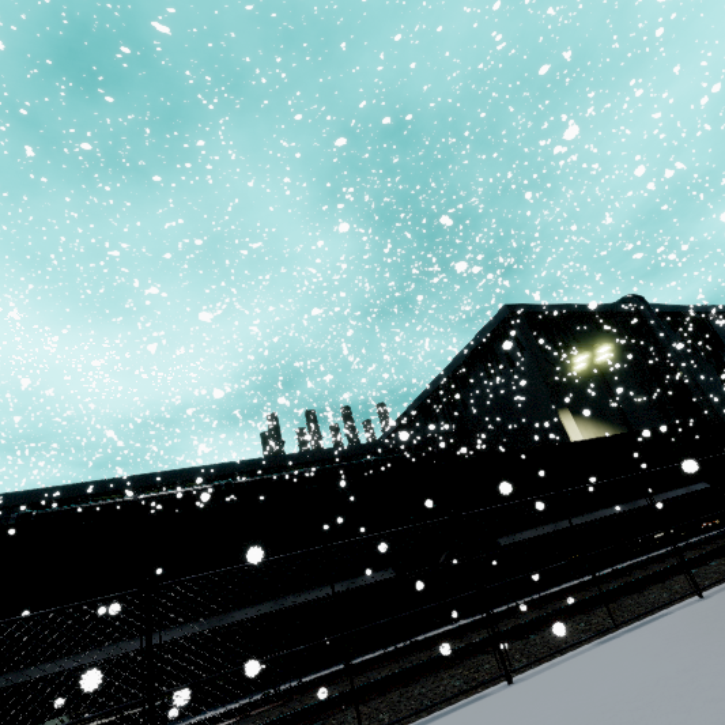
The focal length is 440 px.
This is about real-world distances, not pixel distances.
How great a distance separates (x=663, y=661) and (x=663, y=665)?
139mm

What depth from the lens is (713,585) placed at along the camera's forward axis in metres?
7.44

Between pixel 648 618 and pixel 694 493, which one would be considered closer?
pixel 648 618

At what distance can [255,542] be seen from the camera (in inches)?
406

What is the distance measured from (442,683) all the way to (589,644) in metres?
2.30

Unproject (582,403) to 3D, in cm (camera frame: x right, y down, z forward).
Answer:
(1435, 276, 2799)

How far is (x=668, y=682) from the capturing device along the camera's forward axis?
4.09 meters

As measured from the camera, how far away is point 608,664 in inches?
200

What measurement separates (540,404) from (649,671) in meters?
25.0

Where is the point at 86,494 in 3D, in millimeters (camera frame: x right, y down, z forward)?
(-15498, 7511, 24303)

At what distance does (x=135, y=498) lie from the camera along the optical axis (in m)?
24.4

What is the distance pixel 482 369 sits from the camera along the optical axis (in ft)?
109

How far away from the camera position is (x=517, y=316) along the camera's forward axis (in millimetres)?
29515

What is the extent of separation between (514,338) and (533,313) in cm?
230

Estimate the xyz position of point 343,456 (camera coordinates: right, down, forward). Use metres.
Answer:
(-1.33, 6.77, 30.52)

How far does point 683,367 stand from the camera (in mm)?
30516

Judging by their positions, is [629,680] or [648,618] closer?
[629,680]

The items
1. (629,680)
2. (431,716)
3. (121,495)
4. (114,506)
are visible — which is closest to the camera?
(629,680)

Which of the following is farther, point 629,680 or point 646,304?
point 646,304

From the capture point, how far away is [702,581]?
779cm

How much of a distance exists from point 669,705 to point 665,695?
0.65ft

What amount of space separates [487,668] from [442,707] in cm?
119

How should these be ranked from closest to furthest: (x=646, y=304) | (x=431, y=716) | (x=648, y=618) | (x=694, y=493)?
(x=431, y=716) → (x=648, y=618) → (x=694, y=493) → (x=646, y=304)
